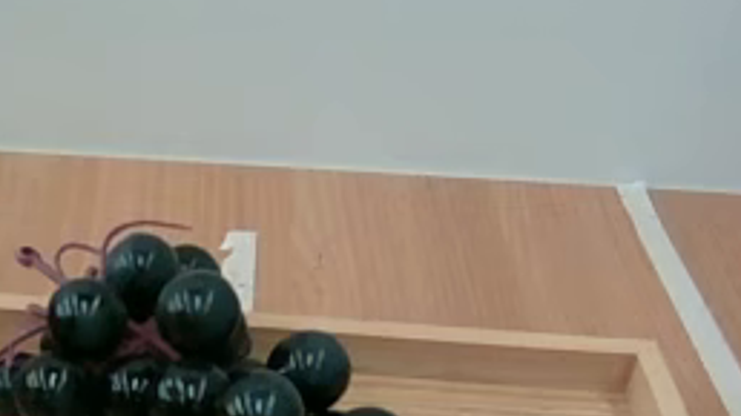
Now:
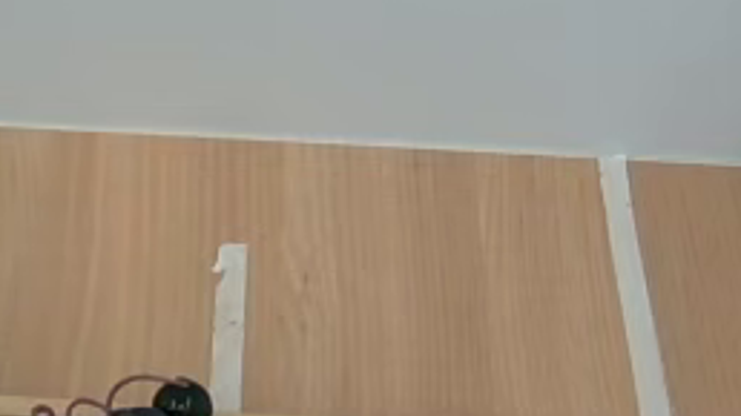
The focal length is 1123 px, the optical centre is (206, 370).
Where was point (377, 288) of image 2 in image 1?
[397, 266]
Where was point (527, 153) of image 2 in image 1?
[542, 183]
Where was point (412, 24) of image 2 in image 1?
[420, 17]
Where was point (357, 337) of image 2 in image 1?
[378, 299]
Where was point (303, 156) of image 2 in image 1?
[312, 179]
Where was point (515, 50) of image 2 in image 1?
[523, 48]
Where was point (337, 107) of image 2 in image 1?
[347, 125]
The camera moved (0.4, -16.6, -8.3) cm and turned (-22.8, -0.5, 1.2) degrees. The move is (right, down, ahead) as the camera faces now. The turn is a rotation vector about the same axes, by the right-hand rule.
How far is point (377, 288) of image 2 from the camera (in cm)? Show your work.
Same point in image 1: (397, 266)
Lens distortion: small
Corrected for the turn = (397, 266) rotated by (22.8, 0.5, -1.2) degrees = (425, -235)
Shift in y = -235 - 288 = -523 px
Pixels from centre = -235 - 370 = -605 px
Depth = (focal length * move down - pixels from centre * move ahead) / shift = (1123 * (-16.6) - (-605) * (-8.3)) / (-523) = (-18641.8 - 5021.5) / (-523) = -23663.3 / (-523) = 45.2 cm
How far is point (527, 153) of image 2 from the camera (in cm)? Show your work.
Same point in image 1: (542, 183)
Lens distortion: small
Corrected for the turn = (542, 183) rotated by (22.8, 0.5, -1.2) degrees = (600, -349)
Shift in y = -349 - 153 = -502 px
Pixels from centre = -349 - 370 = -719 px
Depth = (focal length * move down - pixels from centre * move ahead) / shift = (1123 * (-16.6) - (-719) * (-8.3)) / (-502) = (-18641.8 - 5967.7) / (-502) = -24609.5 / (-502) = 49.0 cm
